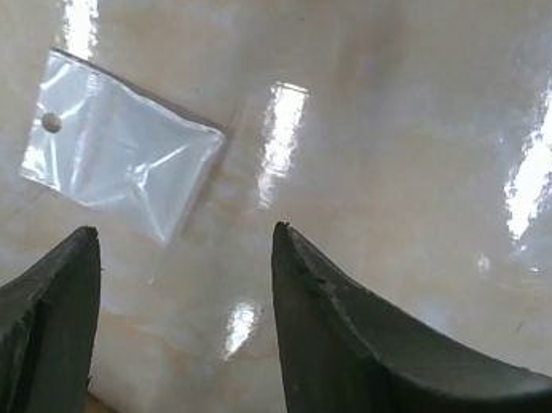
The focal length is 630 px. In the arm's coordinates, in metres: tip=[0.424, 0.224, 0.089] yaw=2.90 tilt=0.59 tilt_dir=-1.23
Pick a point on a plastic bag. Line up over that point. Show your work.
Plastic bag: pixel (120, 157)
Going straight down, the gripper lands at: (258, 144)
Offset right in the picture ≈ -0.050 m
Offset up in the picture ≈ -0.012 m
Picture right, in the arm's axes = (cos(yaw), sin(yaw)) = (cos(2.90), sin(2.90)) = (-0.971, 0.239)
Picture up, in the arm's axes = (-sin(yaw), cos(yaw)) = (-0.239, -0.971)
Move = offset right * picture right + offset up * picture up = -0.050 * (-0.971, 0.239) + (-0.012) * (-0.239, -0.971) = (0.051, 0.000) m
Goal = tip + move = (0.424, 0.224) + (0.051, 0.000) = (0.475, 0.224) m
Length of the move = sqrt(0.051^2 + 0.000^2) = 0.051 m
Lined up before the move (within 0.02 m)? 0.051 >= 0.02, so no
